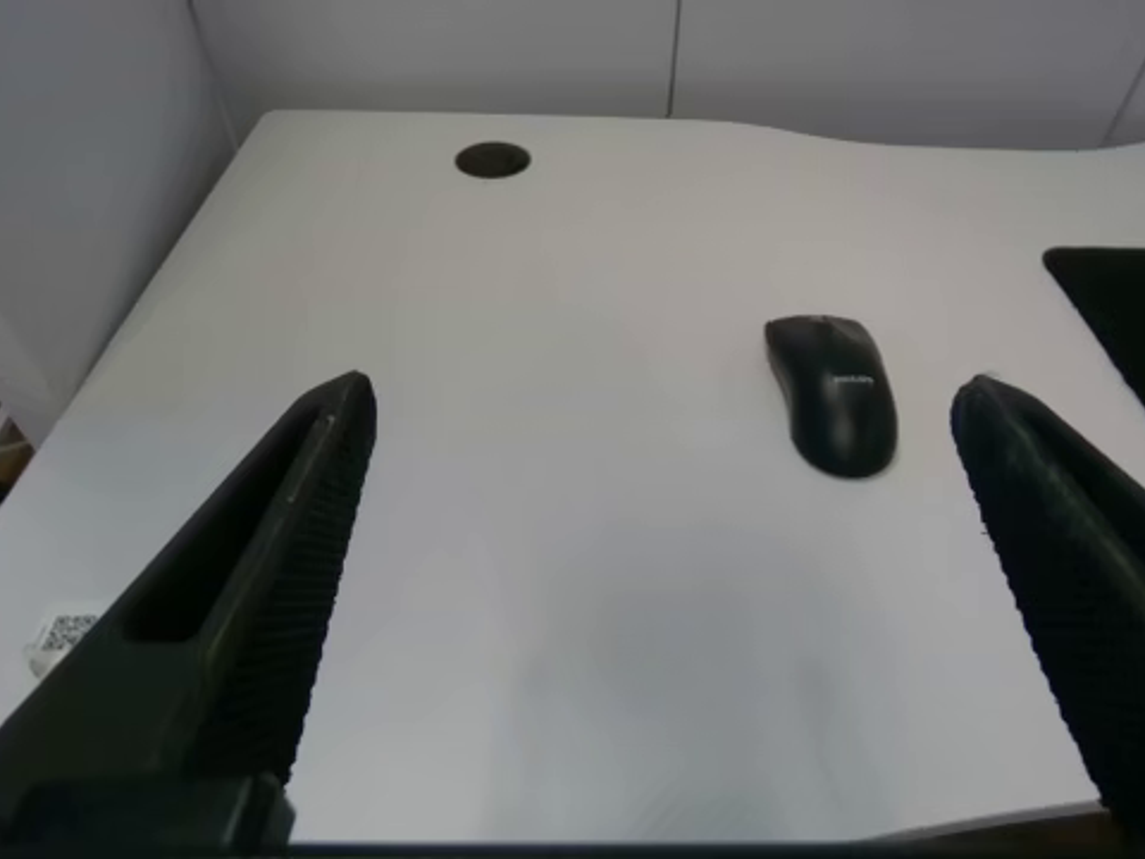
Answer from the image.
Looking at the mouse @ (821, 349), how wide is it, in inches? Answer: Something like 2.0 inches.
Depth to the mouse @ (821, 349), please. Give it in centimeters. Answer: Close to 41.2 centimeters.
